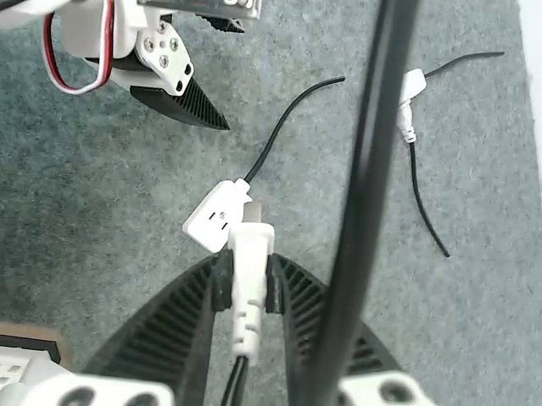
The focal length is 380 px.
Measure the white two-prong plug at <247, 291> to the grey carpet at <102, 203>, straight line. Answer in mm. 172
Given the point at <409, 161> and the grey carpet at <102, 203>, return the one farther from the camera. point at <409, 161>
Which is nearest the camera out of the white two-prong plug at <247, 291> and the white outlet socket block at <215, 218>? white two-prong plug
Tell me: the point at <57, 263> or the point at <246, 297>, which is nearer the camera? point at <246, 297>
